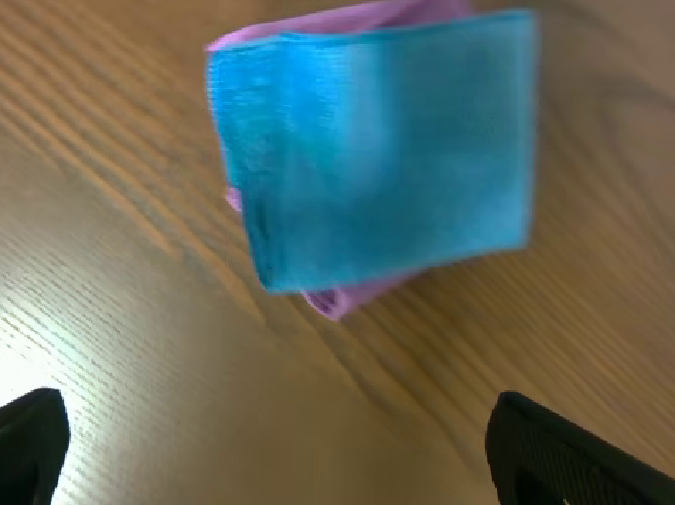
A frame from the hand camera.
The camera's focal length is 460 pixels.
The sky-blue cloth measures 0.148 m across.
